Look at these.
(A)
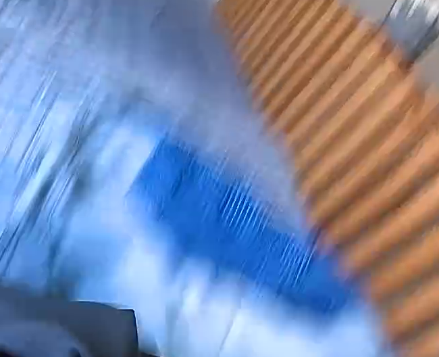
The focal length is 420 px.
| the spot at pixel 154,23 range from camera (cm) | 79.5 |
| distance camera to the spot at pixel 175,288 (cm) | 26.1 |
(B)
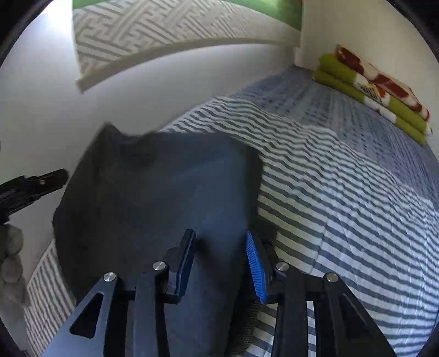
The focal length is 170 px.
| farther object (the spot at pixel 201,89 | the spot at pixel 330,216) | spot at pixel 201,89 |
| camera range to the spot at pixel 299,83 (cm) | 70.6 |
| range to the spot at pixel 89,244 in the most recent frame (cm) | 16.4 |
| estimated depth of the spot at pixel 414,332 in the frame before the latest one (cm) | 43.1 |
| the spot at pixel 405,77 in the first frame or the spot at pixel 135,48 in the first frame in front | spot at pixel 405,77 in the first frame |
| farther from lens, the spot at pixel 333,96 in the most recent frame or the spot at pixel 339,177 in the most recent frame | spot at pixel 333,96 in the most recent frame |
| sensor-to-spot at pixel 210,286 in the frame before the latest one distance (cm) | 27.8 |
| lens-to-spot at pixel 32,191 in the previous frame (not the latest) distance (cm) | 27.7 |
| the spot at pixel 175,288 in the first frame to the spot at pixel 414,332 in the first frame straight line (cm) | 33.0 |
